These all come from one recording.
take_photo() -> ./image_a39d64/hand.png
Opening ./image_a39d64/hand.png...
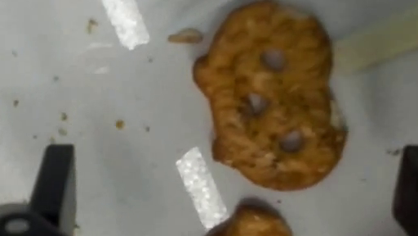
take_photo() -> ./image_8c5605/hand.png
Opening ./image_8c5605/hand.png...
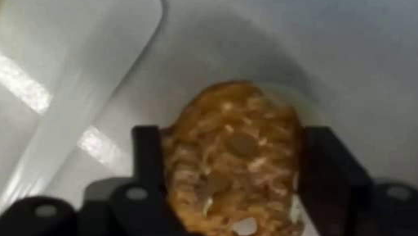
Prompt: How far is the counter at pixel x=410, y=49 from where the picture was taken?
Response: approximately 7.5 inches

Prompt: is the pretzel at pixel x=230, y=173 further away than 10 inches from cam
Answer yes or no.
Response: no

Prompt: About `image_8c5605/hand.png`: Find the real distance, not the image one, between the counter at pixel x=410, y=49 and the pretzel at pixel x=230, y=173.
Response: approximately 2.7 inches

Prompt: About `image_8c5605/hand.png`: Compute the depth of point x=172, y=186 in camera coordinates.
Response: approximately 6.4 inches

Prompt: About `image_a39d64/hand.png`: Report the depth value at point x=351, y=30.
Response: approximately 7.3 inches

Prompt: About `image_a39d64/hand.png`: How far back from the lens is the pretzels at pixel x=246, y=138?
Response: approximately 7.4 inches

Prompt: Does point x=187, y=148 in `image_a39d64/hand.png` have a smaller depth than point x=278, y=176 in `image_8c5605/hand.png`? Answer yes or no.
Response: no

